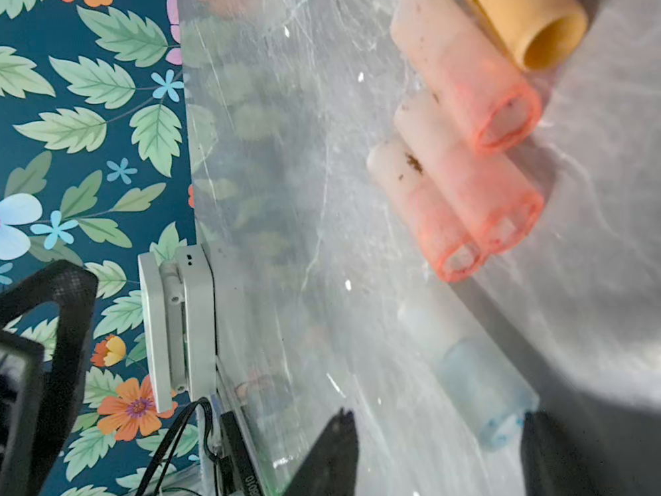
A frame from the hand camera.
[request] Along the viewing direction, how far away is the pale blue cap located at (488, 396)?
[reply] 9.4 cm
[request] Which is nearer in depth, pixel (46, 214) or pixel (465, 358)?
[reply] pixel (465, 358)
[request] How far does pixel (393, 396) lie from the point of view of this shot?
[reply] 15.7 cm
